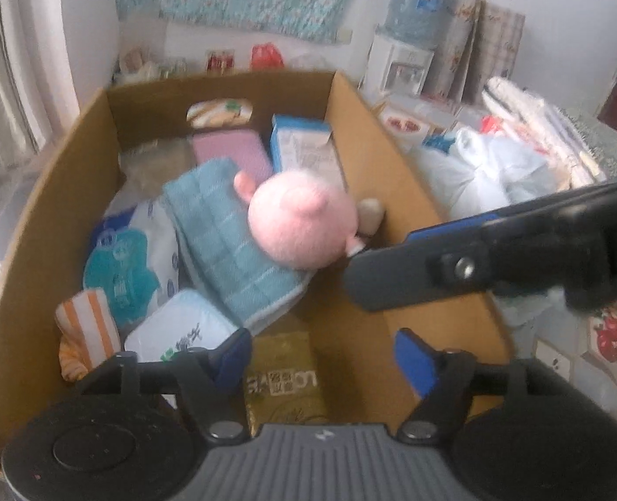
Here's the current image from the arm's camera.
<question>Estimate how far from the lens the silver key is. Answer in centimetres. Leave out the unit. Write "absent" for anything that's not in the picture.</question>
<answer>absent</answer>
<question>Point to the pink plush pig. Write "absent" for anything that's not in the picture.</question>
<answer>(301, 218)</answer>
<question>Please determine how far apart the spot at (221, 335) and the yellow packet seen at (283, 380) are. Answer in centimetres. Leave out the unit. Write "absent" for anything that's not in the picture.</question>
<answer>5.2</answer>
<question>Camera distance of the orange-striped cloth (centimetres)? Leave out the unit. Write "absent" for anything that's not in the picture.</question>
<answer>16.1</answer>
